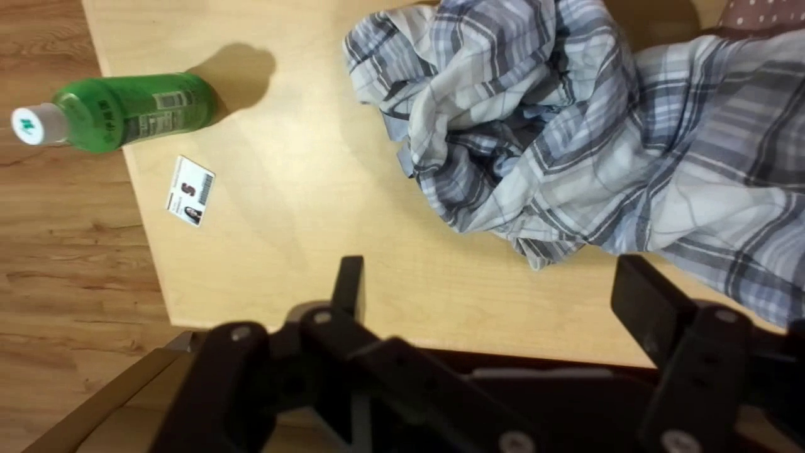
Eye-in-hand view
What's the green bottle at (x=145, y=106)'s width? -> ~2.7 in
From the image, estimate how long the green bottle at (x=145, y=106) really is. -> ~8.1 in
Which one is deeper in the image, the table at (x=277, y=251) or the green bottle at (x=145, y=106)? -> the table
